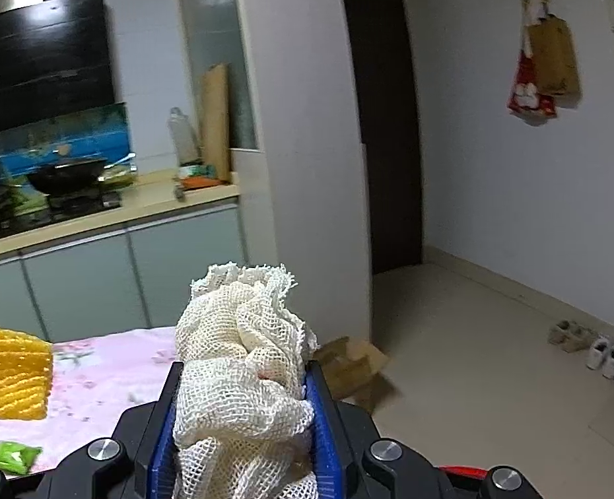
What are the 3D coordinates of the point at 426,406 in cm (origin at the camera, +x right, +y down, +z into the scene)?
(44.5, 54.8, 134.1)

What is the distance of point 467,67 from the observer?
192.8cm

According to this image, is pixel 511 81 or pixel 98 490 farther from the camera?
pixel 511 81

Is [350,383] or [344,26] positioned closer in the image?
[344,26]

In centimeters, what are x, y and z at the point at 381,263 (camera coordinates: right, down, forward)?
(46.6, 8.0, 249.8)

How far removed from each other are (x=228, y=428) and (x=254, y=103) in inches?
41.28

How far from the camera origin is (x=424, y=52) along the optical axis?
2156mm

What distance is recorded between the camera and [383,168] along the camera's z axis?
233.4 centimetres

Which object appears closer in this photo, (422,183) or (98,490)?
(98,490)

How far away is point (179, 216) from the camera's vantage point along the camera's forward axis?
126.6 cm

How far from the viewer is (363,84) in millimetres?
2142

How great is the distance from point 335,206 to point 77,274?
83.6cm

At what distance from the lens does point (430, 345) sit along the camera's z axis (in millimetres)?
1699

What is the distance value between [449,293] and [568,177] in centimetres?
91.4

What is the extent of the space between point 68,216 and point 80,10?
2.956 ft

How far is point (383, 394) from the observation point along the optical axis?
1430mm

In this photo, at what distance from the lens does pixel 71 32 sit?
1.274 m

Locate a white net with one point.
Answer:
(243, 402)
